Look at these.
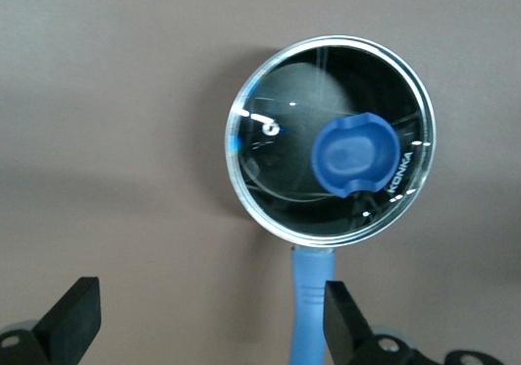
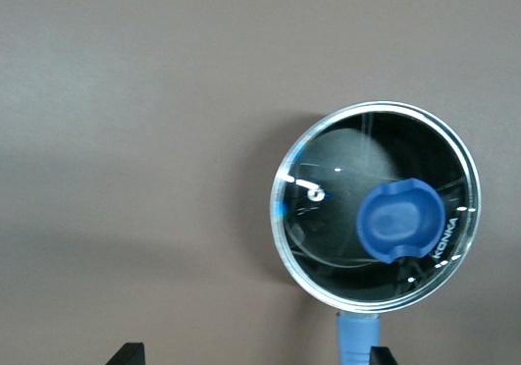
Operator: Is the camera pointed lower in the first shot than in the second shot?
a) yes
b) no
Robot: a
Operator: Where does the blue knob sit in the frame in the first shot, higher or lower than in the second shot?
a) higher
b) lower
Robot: a
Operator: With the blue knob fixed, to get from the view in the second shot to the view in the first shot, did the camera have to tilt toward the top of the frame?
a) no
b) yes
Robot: a
